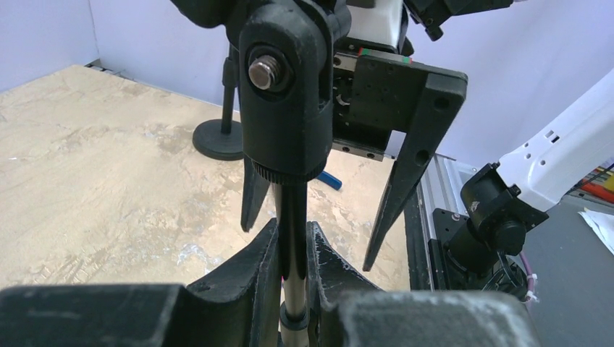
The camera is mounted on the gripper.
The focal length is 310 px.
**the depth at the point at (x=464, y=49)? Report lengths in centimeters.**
It's about 55.9cm away.

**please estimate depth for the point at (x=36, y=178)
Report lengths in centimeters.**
Estimated at 40.2cm.

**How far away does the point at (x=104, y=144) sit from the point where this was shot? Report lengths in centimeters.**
It's roughly 48.0cm from the lens.

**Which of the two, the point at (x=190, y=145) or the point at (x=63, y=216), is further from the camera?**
I'd go with the point at (x=190, y=145).

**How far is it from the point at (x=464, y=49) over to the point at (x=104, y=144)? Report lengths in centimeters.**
The distance is about 62.9cm.

